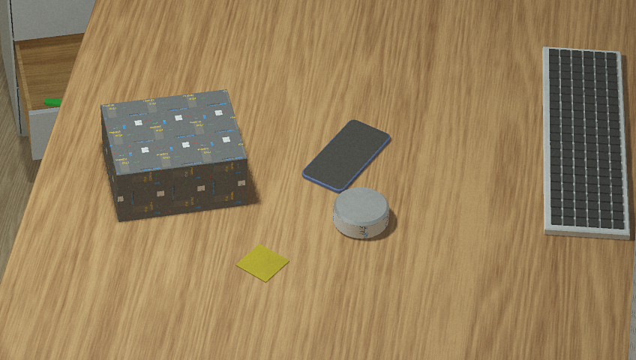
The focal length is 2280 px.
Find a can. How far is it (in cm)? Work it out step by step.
Location: (361, 212)
Opposite edges: (333, 212), (388, 212)
Span in the image = 388 - 333 = 55 px
Actual span: about 8.4 cm
Depth = focal length * actual span / span in the image = 2280 * 8.4 / 55 = 348.2 cm
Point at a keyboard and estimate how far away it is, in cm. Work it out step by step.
Location: (584, 144)
Opposite edges: (543, 143), (624, 142)
Span in the image = sqrt((624 - 543)^2 + (143 - 142)^2) = 81 px
Actual span: about 13.0 cm
Depth = focal length * actual span / span in the image = 2280 * 13.0 / 81 = 365.9 cm
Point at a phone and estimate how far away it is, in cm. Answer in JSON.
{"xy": [346, 156], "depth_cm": 357.9}
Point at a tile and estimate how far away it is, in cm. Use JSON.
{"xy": [262, 262], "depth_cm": 341.1}
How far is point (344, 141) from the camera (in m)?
3.604
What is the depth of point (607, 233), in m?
3.464
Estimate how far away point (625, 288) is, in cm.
339.7
